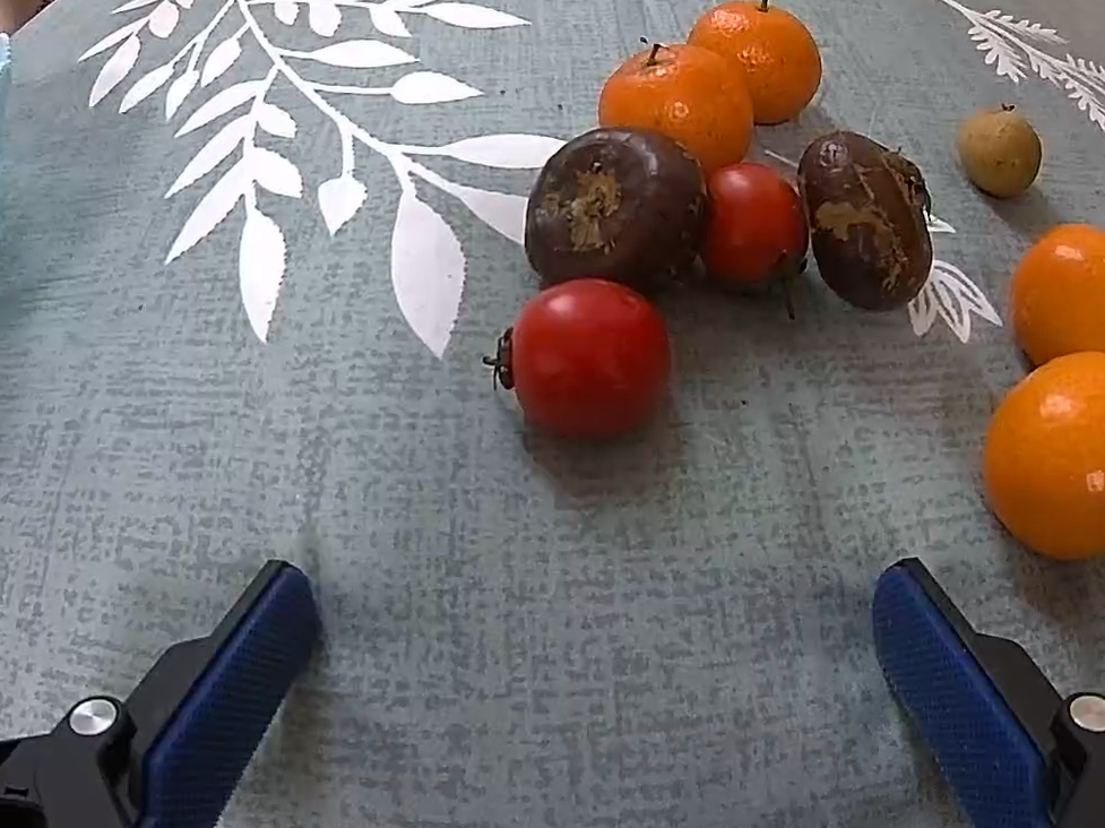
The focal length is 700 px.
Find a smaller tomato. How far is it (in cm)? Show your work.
Location: (753, 225)
Edges: (750, 292), (764, 163)
Apparent size = √((764 - 750)² + (292 - 163)²) = 130 px
Real size ≈ 2.8 cm
Distance from the camera = focal length × real size / apparent size = 700 × 2.8 / 130 = 15.1 cm
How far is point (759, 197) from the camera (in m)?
0.140
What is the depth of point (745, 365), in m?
0.142
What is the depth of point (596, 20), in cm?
22.9
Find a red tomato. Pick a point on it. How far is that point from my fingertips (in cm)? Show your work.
Where the fingertips would meet: pixel (587, 556), depth ≈ 13.1 cm
Red tomato: pixel (589, 356), depth ≈ 11.7 cm
Ahead = object depth - fingertip depth = 11.7 - 13.1 = -1.4 cm
Right of the fingertips ≈ 0.0 cm
Down from the fingertips ≈ -3.8 cm
Distance = √(ahead² + right² + down²) = √((-1.4)² + 0.0² + (-3.8)²) = 4.0 cm
